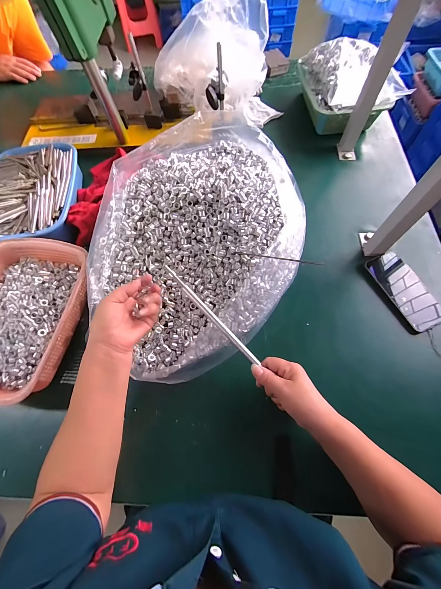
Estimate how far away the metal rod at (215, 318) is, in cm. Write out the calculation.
Opposite edges: (165, 267), (258, 365)
Physical span: about 21.2 cm
Span in pixels = sqrt((258 - 165)^2 + (365 - 267)^2) = 135 px
Focal length: about 250 px
Distance from the camera = focal length * physical span / span in pixels = 250 * 21.2 / 135 = 39.3 cm
